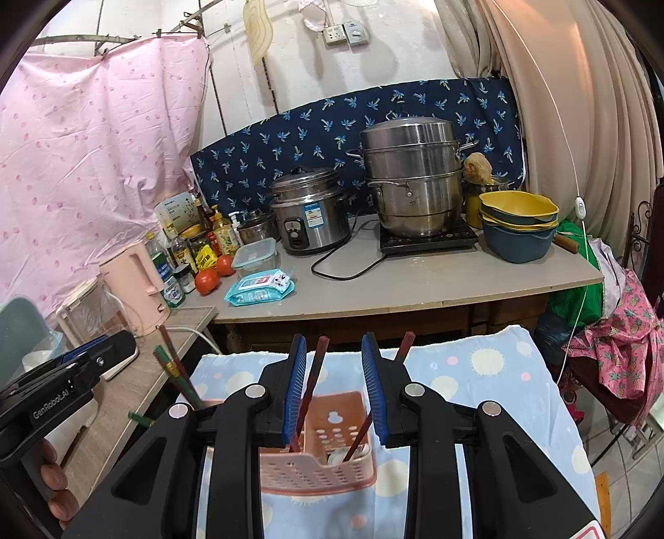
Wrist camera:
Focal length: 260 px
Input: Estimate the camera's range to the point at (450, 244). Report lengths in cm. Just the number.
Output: 65.6
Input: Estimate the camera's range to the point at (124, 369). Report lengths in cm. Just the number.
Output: 45.7
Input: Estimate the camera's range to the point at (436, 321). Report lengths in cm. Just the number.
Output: 65.7
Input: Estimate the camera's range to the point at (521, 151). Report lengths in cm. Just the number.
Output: 67.8
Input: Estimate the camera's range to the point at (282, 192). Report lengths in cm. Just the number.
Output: 77.9
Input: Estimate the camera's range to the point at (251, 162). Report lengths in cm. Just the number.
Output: 100.6
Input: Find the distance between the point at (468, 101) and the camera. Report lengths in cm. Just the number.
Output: 70.6
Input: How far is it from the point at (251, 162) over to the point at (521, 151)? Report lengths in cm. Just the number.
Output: 110.9
